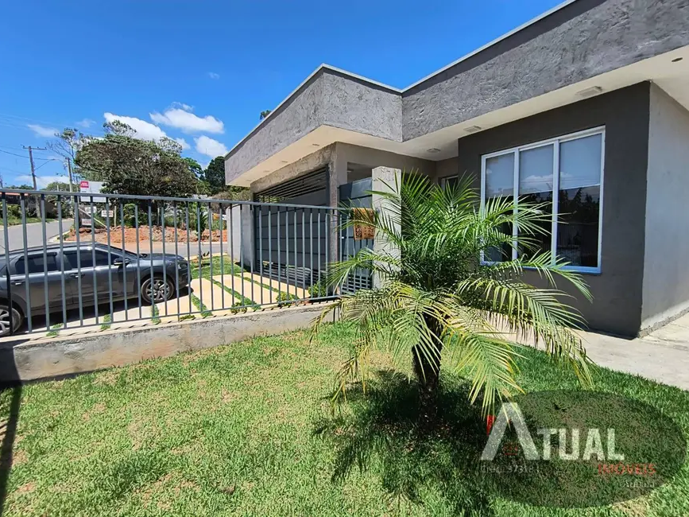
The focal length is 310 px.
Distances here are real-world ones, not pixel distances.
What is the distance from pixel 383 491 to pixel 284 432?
90cm

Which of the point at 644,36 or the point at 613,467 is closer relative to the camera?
the point at 613,467

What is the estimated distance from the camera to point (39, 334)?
3.52 m

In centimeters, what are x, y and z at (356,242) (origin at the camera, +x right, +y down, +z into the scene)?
(23, -31, 600)

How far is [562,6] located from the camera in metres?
4.48

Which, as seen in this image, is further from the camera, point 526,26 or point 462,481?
point 526,26

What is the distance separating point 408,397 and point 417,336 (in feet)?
4.96

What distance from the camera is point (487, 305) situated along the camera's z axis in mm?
2095

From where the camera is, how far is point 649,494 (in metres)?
1.80

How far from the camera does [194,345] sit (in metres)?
4.08

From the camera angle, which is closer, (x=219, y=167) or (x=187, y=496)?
(x=187, y=496)

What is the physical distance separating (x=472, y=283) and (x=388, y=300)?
58 cm

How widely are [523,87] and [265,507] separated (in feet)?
20.4

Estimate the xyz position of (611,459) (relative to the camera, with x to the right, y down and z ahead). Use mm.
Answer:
(1777, 1335, 2079)

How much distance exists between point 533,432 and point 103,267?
6.30 metres

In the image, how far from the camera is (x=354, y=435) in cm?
239

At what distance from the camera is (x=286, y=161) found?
8818 millimetres

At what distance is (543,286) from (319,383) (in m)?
4.92

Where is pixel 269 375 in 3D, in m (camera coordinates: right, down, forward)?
(-0.82, 1.29, 3.43)

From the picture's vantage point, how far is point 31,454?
2.22 m

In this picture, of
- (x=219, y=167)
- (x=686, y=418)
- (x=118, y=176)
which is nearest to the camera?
(x=686, y=418)

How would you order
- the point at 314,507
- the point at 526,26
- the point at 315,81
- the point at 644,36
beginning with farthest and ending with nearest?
the point at 315,81
the point at 526,26
the point at 644,36
the point at 314,507

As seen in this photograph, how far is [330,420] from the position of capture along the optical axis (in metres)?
2.59
